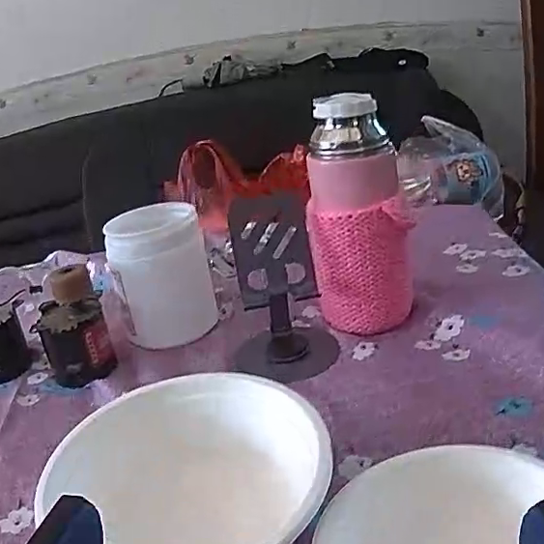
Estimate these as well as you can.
As a shutter curtain closes across the frame starting from the left, which is hidden last, the white cup or the pink knit-sleeved flask? the pink knit-sleeved flask
If a laser pointer's dot moved from the white cup to the pink knit-sleeved flask on a screen displaying this picture, would it travel right or left? right
